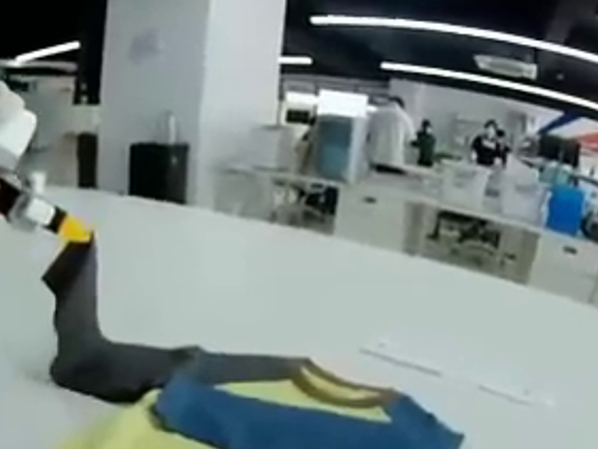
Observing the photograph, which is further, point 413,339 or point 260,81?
point 260,81

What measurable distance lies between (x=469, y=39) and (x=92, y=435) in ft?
20.68

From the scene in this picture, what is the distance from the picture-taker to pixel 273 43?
140.44 inches

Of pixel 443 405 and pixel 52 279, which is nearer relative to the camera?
pixel 52 279

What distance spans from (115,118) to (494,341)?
129.43 inches

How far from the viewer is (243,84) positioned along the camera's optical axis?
3.34 m

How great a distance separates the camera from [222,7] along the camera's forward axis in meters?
2.92

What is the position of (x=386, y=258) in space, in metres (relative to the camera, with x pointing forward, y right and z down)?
(1.137, 0.223, 0.083)

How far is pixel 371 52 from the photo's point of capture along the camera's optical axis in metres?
6.43

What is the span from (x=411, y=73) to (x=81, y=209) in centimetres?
641.8

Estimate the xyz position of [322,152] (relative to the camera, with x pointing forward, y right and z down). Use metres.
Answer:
(2.760, 0.147, -0.448)

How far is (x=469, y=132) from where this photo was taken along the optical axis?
6.35 metres

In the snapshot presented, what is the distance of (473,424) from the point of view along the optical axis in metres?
0.47

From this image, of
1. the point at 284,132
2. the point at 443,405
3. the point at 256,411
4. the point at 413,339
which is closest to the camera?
the point at 256,411

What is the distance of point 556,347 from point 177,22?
3.06m

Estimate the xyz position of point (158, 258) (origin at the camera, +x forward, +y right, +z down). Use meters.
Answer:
(0.940, -0.303, 0.070)

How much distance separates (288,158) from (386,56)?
14.599ft

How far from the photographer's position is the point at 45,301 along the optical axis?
661mm

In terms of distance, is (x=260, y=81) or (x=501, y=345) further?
(x=260, y=81)

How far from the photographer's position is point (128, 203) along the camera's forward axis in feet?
4.85

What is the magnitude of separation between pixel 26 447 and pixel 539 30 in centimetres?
543.7

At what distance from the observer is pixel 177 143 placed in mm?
2940

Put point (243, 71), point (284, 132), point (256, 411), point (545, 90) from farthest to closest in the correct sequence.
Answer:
point (545, 90) > point (243, 71) > point (284, 132) > point (256, 411)
